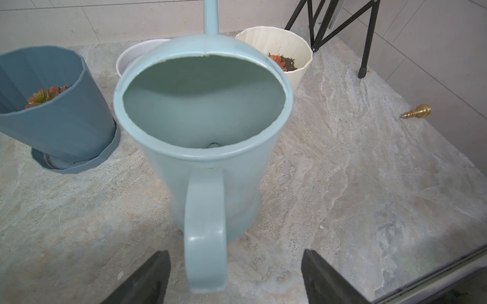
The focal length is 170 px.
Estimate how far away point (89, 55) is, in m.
0.443
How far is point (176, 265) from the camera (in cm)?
23.6
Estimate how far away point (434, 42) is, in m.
0.449
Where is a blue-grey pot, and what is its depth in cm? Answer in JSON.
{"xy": [66, 128], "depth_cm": 22.7}
